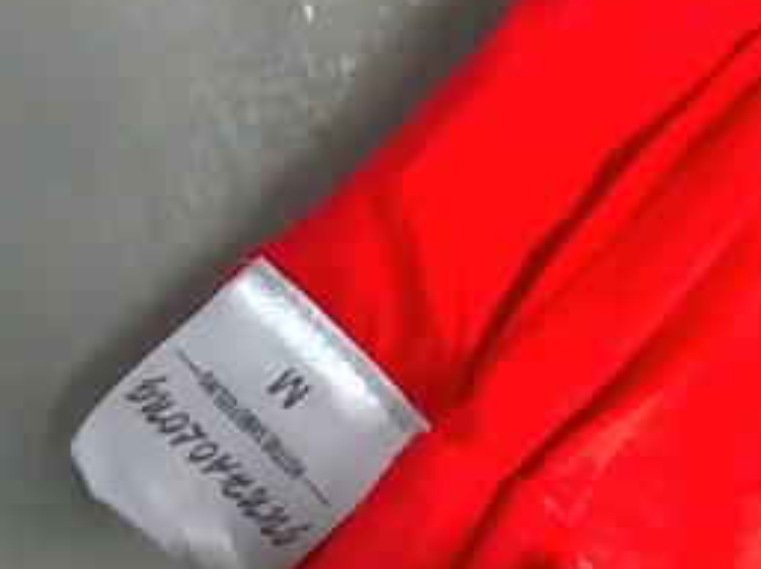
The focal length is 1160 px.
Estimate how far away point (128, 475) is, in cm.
15.0
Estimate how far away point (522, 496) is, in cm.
14.8
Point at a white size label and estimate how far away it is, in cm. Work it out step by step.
Position in the image: (259, 425)
Endpoints: (147, 535), (345, 336)
Size in the image = √((345 - 147)² + (535 - 336)²) = 281 px
Physical size ≈ 3.7 cm
Depth = focal length · physical size / size in the image = 1160 · 3.7 / 281 = 15.3 cm
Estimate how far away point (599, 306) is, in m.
0.147
